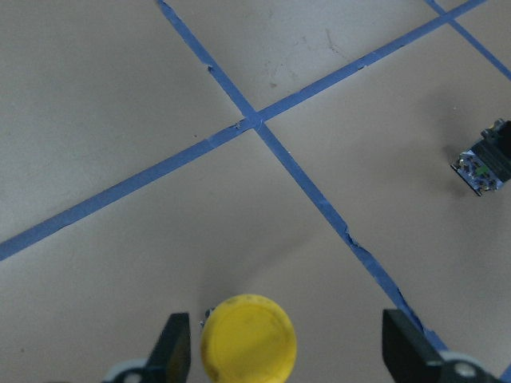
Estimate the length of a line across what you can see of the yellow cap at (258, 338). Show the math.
Physical size ≈ 4.0 cm
Edges: (201, 338), (295, 338)
Size in the image = 295 − 201 = 94 px
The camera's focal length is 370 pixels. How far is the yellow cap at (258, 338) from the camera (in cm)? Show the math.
Distance from the camera = focal length × physical size ÷ size in the image = 370 × 4.0 ÷ 94 = 15.7 cm
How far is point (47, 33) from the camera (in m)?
0.292
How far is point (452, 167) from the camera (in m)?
0.292
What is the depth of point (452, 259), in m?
0.260
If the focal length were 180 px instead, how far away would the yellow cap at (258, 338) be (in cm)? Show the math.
Distance from the camera = focal length × physical size ÷ size in the image = 180 × 4.0 ÷ 94 = 7.7 cm
